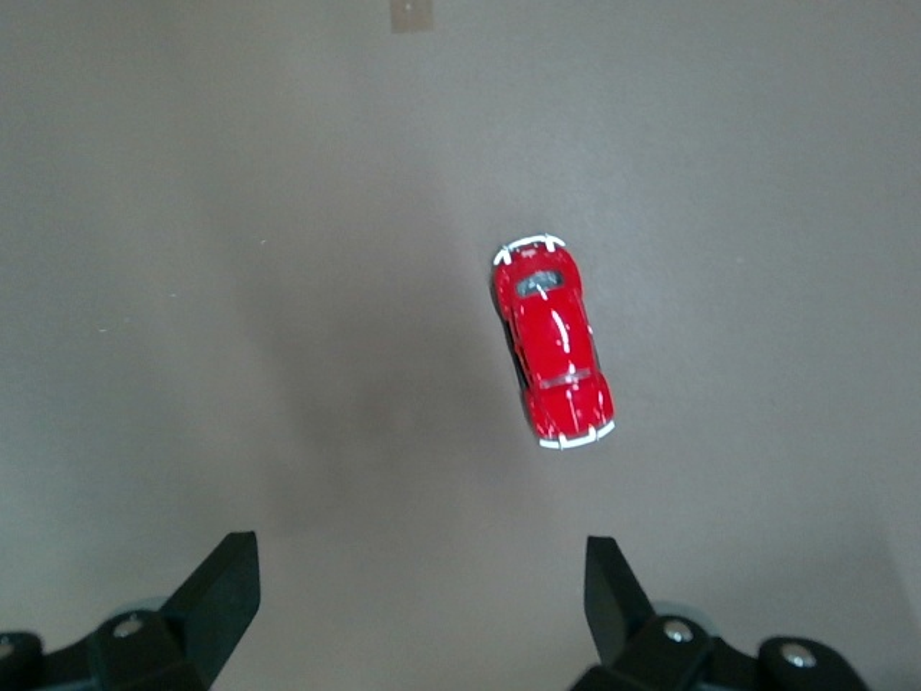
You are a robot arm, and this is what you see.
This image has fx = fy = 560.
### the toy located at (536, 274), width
Roughly 4.1 centimeters.

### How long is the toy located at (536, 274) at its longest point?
Roughly 11.5 centimeters.

